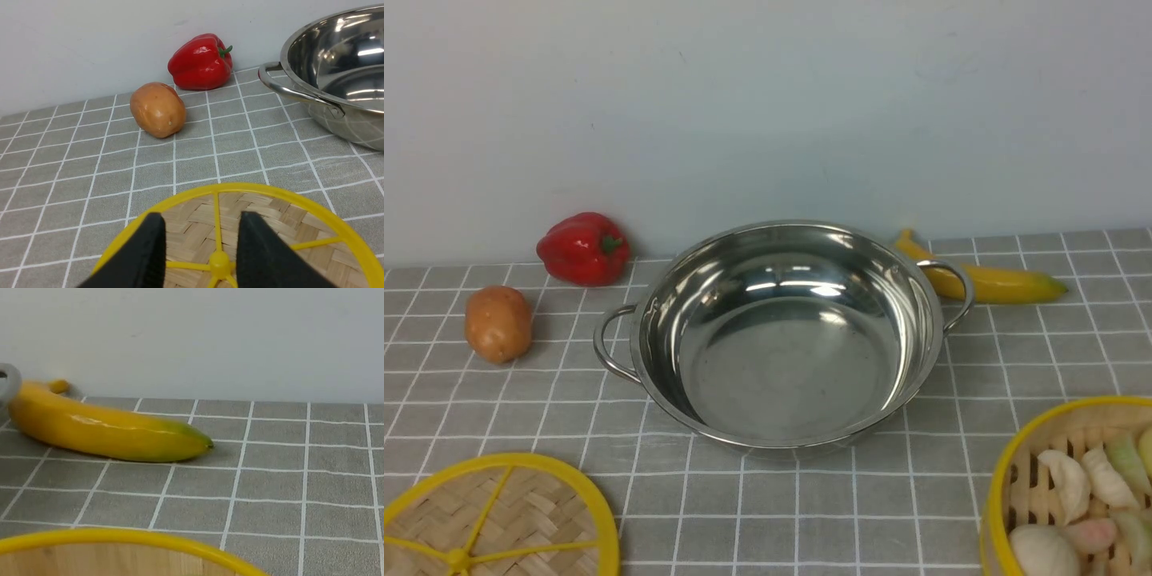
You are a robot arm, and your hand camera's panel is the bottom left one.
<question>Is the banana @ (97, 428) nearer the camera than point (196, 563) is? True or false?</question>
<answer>False</answer>
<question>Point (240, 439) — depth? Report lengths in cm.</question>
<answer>Close to 54.0 centimetres.</answer>
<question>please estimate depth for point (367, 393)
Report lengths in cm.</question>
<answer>59.0 centimetres.</answer>
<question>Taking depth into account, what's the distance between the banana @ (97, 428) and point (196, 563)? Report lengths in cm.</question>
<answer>Around 19.8 centimetres, point to point.</answer>
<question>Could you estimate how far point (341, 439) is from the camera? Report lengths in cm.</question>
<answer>Maybe 53.2 centimetres.</answer>
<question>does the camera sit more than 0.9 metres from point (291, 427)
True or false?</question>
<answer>False</answer>
